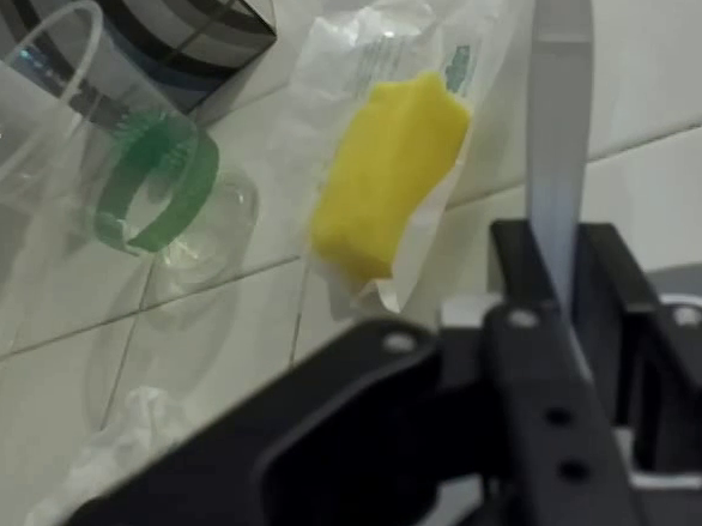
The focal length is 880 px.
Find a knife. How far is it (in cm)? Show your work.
Pixel: (560, 77)
Opposite edges: (526, 117), (589, 119)
Span in the image = √((589 - 526)² + (119 - 117)²) = 63 px
True span ≈ 1.2 cm
Depth = focal length · true span / span in the image = 880 · 1.2 / 63 = 16.8 cm
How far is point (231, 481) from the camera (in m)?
0.09
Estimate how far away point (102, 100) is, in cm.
39.7
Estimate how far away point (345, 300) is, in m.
0.34
